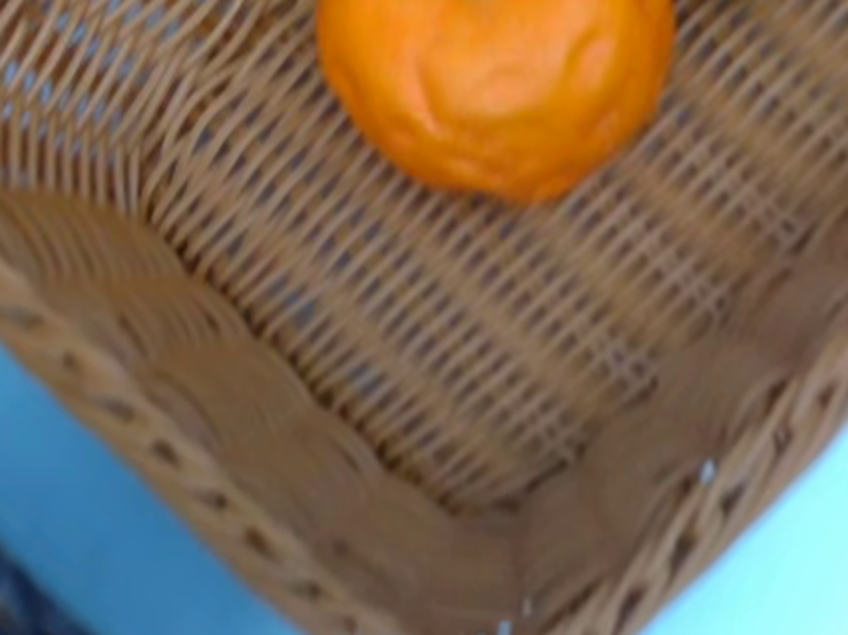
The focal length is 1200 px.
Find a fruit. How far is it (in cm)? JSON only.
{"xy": [502, 92], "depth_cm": 22.8}
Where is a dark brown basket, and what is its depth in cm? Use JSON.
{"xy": [468, 426], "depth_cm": 28.0}
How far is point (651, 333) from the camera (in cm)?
27.2
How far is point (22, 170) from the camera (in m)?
0.261
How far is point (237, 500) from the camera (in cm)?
23.4
